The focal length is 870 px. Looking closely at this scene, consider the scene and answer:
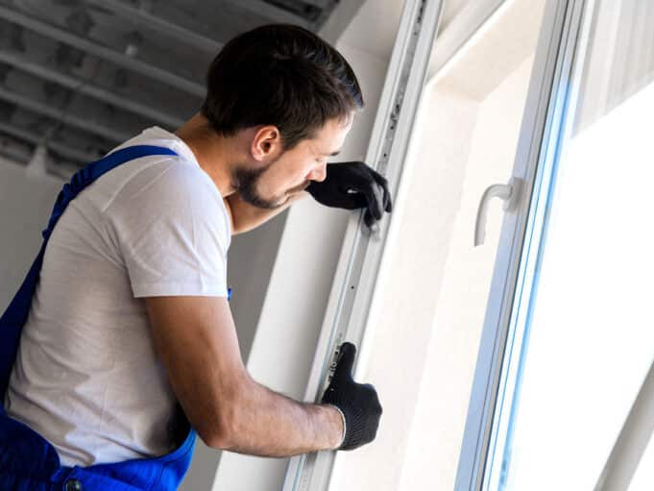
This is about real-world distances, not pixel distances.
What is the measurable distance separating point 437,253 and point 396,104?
0.59 meters

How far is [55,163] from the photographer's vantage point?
5.62 meters

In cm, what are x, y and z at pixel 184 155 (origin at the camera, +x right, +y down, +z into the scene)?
(-26, -17, 159)

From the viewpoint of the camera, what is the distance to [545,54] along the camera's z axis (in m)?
1.79

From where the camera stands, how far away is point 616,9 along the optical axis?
158 cm

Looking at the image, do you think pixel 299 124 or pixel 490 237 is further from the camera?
pixel 490 237

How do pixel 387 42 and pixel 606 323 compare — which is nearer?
pixel 606 323

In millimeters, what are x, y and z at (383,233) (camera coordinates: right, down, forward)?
(139, -28, 2133)

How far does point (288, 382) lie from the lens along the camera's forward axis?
269 centimetres

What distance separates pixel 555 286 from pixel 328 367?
26.7 inches

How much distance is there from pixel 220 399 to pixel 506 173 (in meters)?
1.96

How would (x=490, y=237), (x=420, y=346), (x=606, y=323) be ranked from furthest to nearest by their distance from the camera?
(x=490, y=237)
(x=420, y=346)
(x=606, y=323)

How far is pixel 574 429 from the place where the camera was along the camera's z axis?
1.31 metres

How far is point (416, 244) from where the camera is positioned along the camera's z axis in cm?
264

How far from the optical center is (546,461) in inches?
53.6

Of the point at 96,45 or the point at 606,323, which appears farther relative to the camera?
the point at 96,45

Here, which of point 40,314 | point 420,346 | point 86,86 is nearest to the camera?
point 40,314

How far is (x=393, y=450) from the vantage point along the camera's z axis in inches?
97.8

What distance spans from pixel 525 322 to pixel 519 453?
0.24 m

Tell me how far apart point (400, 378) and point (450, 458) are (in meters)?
0.84

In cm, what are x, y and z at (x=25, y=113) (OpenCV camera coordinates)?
(-176, -77, 506)

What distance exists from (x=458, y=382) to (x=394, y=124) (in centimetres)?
118

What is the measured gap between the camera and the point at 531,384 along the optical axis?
151cm
